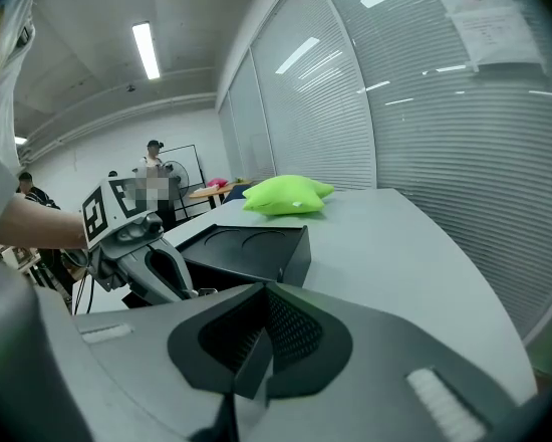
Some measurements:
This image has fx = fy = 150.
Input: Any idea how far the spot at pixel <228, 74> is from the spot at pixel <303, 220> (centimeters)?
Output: 264.1 cm
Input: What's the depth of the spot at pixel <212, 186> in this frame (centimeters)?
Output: 198.2 cm
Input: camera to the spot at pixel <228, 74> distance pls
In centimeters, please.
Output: 167.5 cm
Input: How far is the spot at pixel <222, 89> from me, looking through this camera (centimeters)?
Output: 208.0 cm
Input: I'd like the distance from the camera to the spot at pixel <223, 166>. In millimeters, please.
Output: 3262 mm
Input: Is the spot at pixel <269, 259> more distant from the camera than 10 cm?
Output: yes
